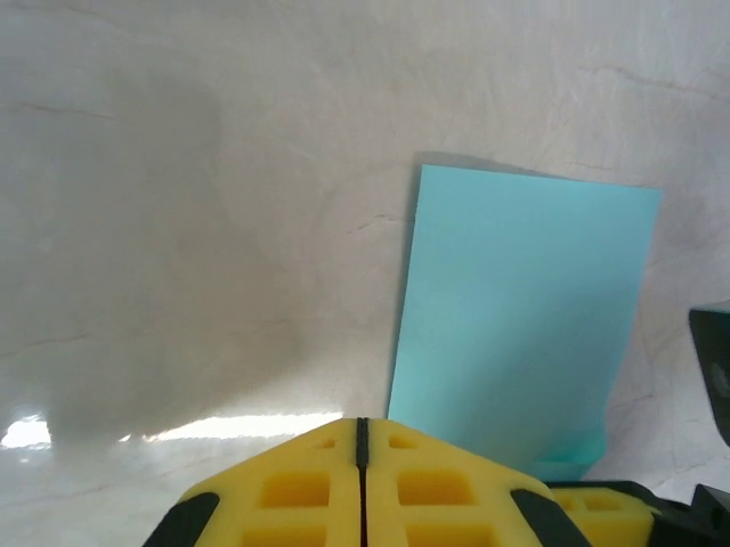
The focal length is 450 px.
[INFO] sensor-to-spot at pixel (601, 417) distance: 16.6 centimetres
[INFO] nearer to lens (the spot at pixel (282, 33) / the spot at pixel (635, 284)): The spot at pixel (282, 33)
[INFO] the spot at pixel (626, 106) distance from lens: 13.0 centimetres
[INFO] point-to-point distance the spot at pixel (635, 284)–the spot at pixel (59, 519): 17.7 centimetres
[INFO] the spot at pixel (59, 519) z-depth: 9.3 centimetres
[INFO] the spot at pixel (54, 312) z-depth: 8.3 centimetres
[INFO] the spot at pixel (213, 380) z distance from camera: 9.9 centimetres
